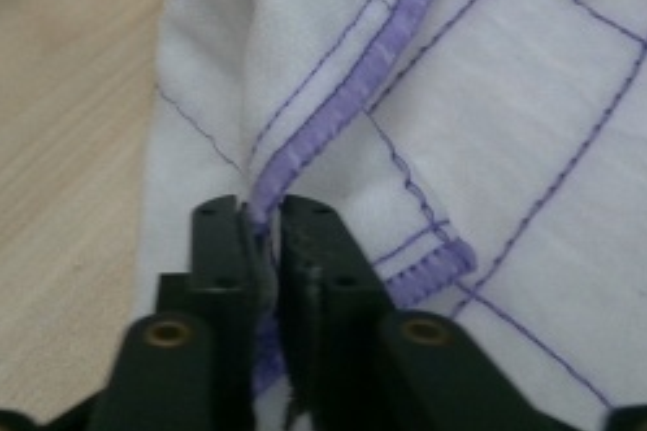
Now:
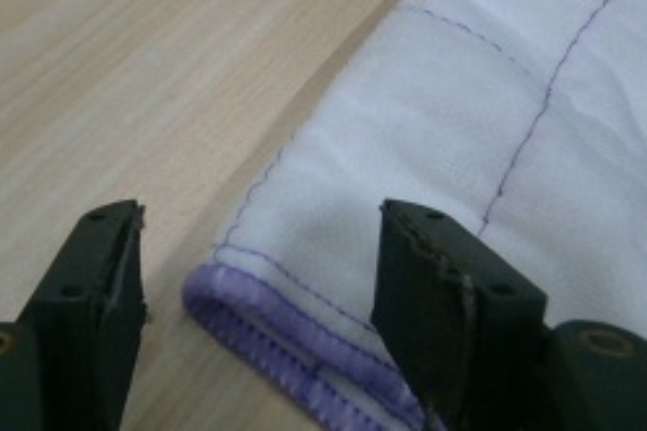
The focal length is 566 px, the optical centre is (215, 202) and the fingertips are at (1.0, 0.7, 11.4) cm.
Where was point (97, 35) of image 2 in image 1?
[1, 195]
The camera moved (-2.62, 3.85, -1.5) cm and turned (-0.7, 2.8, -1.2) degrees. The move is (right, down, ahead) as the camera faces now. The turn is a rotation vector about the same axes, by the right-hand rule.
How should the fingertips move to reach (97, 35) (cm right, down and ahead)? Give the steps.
In image 1: (1, 195)
Lens distortion: small
With the camera's turn undone = (1, 195) rotated by (0.7, -2.8, 1.2) degrees = (-31, 183)
Shift in y = 183 - 35 = 148 px
Pixels from centre = 183 - 202 = -19 px
Depth = (focal length * move down - pixels from centre * move ahead) / shift = (566 * 3.85 - (-19) * (-1.5)) / 148 = (2179.1 - 28.5) / 148 = 2150.6 / 148 = 14.5 cm
Right of the camera = (x - centre x) * depth / focal length = (97 - 215) * 14.5 / 566 = -3.0 cm
Down from the camera = (y - centre y) * depth / focal length = (35 - 202) * 14.5 / 566 = -4.3 cm
From the fingertips = (right, down, depth) - fingertips = (-3.0, -4.3, 14.5) - (1.0, 0.7, 11.4) = (-4.0, -5.0, 3.1) cm
Between the fingers? no
